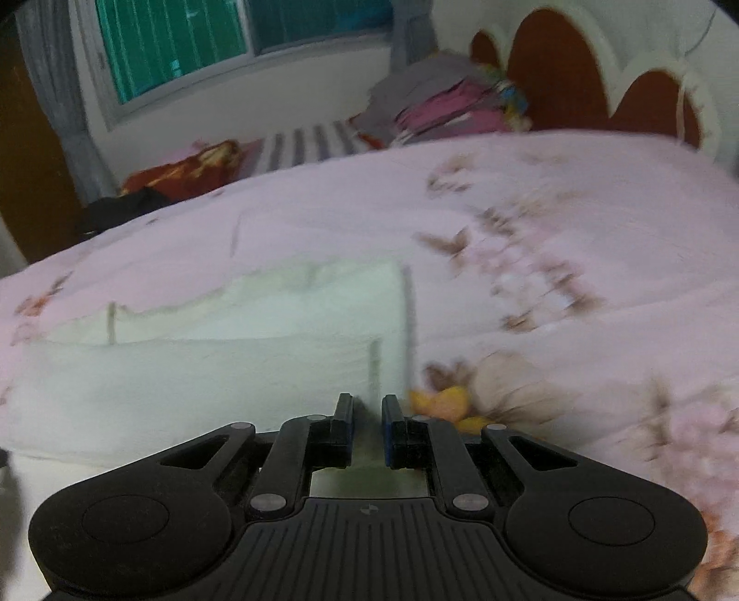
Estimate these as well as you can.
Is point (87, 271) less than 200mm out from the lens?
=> nope
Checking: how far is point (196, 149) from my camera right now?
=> roughly 154.2cm
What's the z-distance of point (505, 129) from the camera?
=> roughly 105.2cm
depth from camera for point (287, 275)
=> roughly 27.2cm
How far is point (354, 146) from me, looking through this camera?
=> roughly 122.5cm
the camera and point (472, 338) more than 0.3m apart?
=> nope
